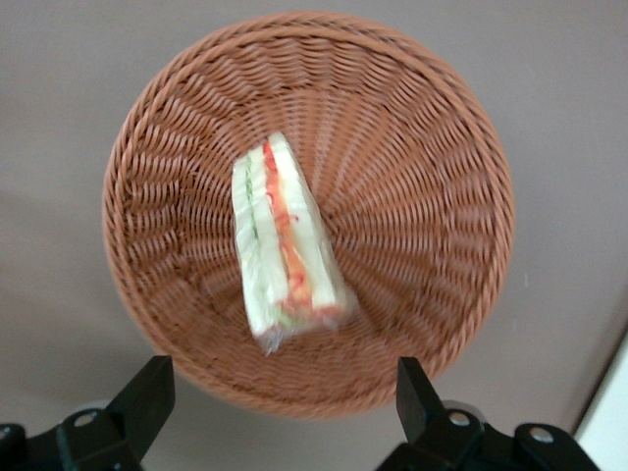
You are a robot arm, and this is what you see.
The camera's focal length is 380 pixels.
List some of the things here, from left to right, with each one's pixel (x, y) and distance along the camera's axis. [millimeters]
- wrapped sandwich: [292, 283], 206 mm
- brown wicker basket: [407, 173], 300 mm

